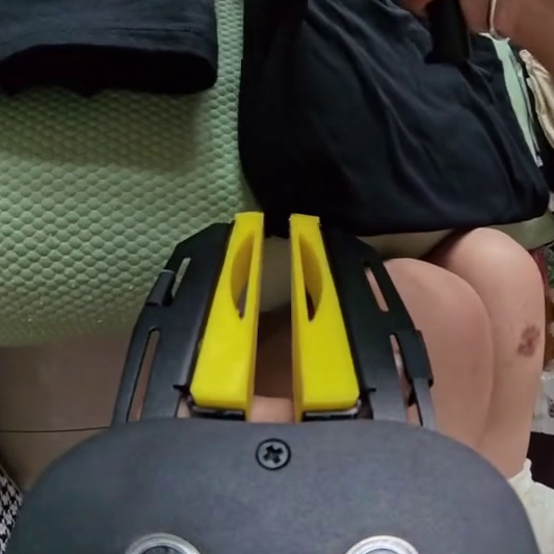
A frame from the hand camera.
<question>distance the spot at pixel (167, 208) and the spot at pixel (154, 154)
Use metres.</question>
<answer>0.04 m.</answer>
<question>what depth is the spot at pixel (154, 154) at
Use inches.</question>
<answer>7 in.</answer>
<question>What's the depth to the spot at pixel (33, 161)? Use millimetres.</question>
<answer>139 mm.</answer>
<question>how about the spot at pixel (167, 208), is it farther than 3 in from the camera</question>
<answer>Yes.</answer>
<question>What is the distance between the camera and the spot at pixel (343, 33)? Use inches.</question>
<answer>9 in.</answer>
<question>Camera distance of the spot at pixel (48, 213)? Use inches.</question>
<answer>6 in.</answer>
